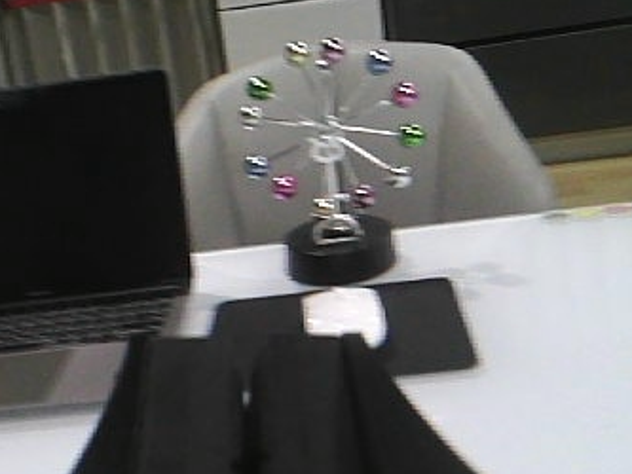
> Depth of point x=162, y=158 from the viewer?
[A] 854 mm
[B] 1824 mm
A
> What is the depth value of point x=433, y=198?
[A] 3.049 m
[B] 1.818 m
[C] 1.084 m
C
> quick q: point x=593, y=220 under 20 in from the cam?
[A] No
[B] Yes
A
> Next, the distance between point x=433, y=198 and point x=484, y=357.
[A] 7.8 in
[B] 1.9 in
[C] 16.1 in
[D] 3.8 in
C
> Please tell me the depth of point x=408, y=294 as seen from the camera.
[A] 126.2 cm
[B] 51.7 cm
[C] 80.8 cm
C
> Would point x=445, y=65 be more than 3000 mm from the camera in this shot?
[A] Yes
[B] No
B
